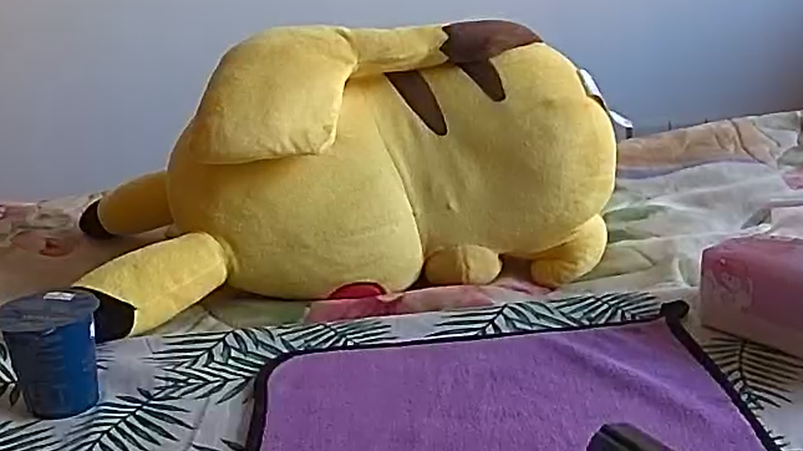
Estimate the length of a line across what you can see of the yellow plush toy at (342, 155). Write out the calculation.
True span ~ 21.3 cm
Endpoints: (327, 28), (357, 281)
Span in pixels = sqrt((357 - 327)**2 + (281 - 28)**2) = 255 px
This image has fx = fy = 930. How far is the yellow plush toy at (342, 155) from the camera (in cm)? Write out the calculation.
Distance from the camera = focal length * true span / span in pixels = 930 * 21.3 / 255 = 77.7 cm
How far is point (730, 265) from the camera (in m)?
0.57
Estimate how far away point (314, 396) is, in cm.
56.2
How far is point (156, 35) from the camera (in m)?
1.77
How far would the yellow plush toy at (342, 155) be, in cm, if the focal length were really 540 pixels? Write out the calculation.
Distance from the camera = focal length * true span / span in pixels = 540 * 21.3 / 255 = 45.1 cm
